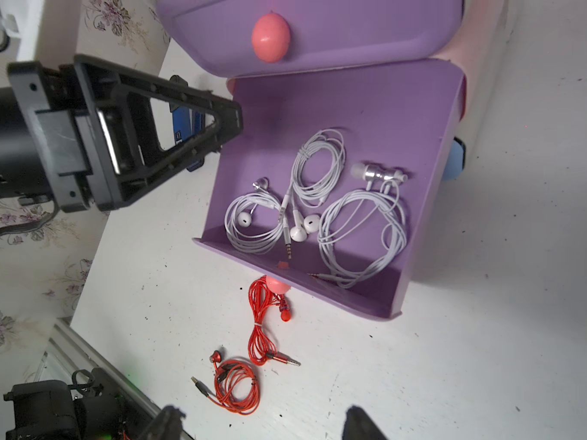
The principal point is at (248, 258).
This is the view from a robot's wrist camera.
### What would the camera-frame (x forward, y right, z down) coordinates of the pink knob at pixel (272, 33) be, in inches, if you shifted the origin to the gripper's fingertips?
(3.0, 0.4, -6.8)

